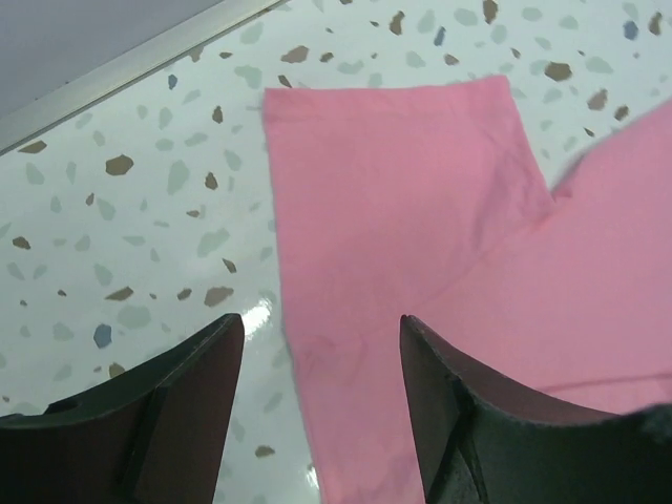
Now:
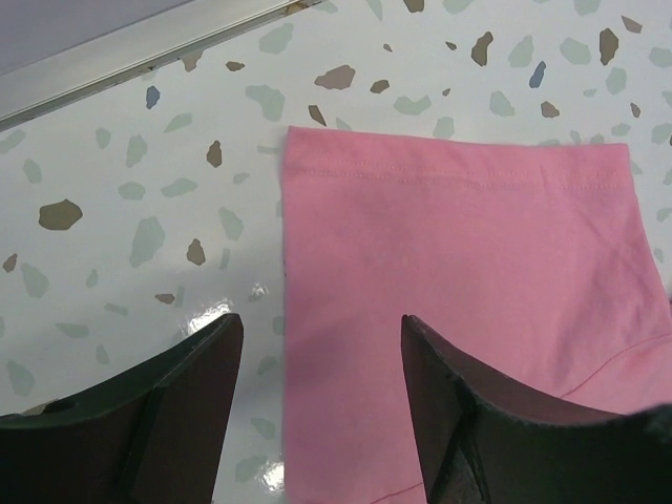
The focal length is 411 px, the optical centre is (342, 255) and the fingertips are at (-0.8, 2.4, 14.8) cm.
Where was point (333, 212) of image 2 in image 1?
[302, 145]
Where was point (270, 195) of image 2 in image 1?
[258, 138]
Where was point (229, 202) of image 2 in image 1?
[230, 145]
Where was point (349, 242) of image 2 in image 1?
[316, 164]
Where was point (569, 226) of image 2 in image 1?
[472, 138]
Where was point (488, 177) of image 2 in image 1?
[410, 110]
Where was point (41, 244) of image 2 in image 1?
[108, 185]
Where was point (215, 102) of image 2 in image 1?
[215, 80]
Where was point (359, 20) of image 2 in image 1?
[308, 14]
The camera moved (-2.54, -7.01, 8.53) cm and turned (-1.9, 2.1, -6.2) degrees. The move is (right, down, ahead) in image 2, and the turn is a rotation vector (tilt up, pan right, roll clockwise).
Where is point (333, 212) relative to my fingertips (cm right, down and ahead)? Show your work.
In image 1: (302, 145)
Lens distortion: small
With the camera's turn undone = (302, 145) rotated by (1.9, -2.1, 6.2) degrees = (299, 125)
Disparity in y = 125 - 212 = -87 px
Pixels from centre = 125 - 255 = -130 px
Depth = (focal length * move down - pixels from centre * move ahead) / disparity = (411 * (-7.01) - (-130) * 8.53) / (-87) = (-2881.11 - (-1108.9)) / (-87) = -1772.21 / (-87) = 20.4 cm
Right of the camera = (x - centre x) * depth / focal length = (333 - 342) * 20.4 / 411 = -0.4 cm
Down from the camera = (y - centre y) * depth / focal length = (212 - 255) * 20.4 / 411 = -2.1 cm
Offset = (right, down, depth) - fingertips = (-0.4, -2.1, 20.4) - (-0.8, 2.4, 14.8) = (0.4, -4.5, 5.6) cm
Between the fingers? no
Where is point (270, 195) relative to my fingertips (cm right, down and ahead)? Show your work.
In image 1: (258, 138)
Lens distortion: small
With the camera's turn undone = (258, 138) rotated by (1.9, -2.1, 6.2) degrees = (255, 113)
Disparity in y = 113 - 195 = -82 px
Pixels from centre = 113 - 255 = -142 px
Depth = (focal length * move down - pixels from centre * move ahead) / disparity = (411 * (-7.01) - (-142) * 8.53) / (-82) = (-2881.11 - (-1211.26)) / (-82) = -1669.85 / (-82) = 20.4 cm
Right of the camera = (x - centre x) * depth / focal length = (270 - 342) * 20.4 / 411 = -3.6 cm
Down from the camera = (y - centre y) * depth / focal length = (195 - 255) * 20.4 / 411 = -3.0 cm
Offset = (right, down, depth) - fingertips = (-3.6, -3.0, 20.4) - (-0.8, 2.4, 14.8) = (-2.8, -5.4, 5.6) cm
Between the fingers? no
